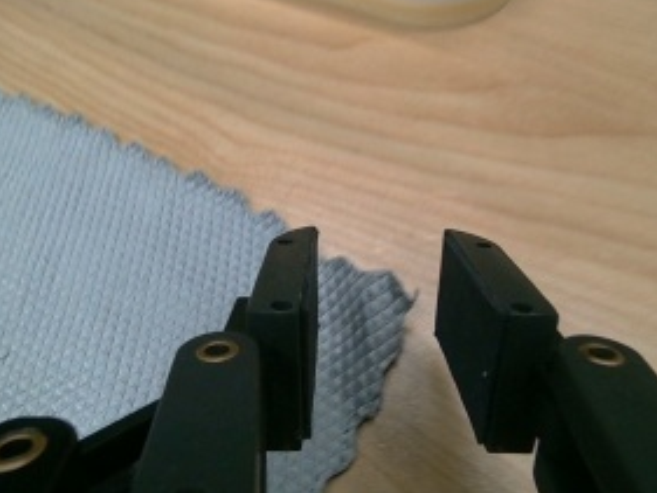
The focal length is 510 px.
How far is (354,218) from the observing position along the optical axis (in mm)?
140

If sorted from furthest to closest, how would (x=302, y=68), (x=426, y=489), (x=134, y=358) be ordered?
(x=302, y=68)
(x=134, y=358)
(x=426, y=489)

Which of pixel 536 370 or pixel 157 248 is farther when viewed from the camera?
pixel 157 248

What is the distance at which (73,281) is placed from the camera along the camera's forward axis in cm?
13.7

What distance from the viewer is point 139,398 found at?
11.7 cm

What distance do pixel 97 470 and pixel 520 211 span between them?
0.380 ft

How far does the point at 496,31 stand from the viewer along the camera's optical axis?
7.05 inches

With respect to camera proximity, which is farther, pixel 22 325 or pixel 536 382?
pixel 22 325

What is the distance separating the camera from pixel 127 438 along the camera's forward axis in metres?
0.064

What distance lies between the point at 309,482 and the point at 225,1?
0.182 meters

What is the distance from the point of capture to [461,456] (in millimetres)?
106

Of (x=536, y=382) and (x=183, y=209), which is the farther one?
(x=183, y=209)

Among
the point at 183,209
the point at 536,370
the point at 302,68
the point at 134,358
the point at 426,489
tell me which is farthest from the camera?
the point at 302,68

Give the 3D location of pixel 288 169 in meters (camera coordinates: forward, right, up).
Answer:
(0.152, -0.012, 0.023)

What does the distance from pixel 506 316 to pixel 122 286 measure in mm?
101

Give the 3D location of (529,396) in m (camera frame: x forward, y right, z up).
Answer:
(0.075, 0.030, -0.022)

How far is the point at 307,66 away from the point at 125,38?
0.075 metres

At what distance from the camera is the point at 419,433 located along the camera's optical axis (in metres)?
0.109

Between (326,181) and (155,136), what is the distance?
6.0 cm

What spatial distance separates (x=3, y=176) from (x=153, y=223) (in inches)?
2.28

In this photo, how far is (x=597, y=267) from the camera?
0.411 ft

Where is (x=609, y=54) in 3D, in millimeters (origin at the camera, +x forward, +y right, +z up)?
(168, 94, 64)

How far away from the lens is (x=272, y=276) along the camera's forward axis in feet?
0.277
